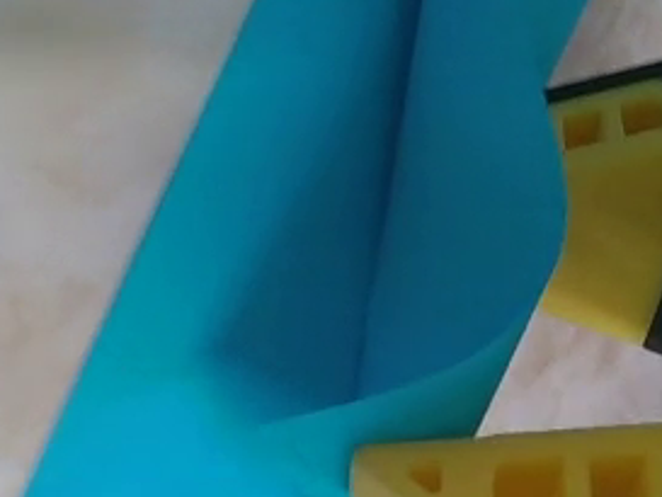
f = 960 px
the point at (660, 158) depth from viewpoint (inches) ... 6.3
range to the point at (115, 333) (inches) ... 5.3
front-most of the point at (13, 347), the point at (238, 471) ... point at (13, 347)
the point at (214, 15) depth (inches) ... 5.0
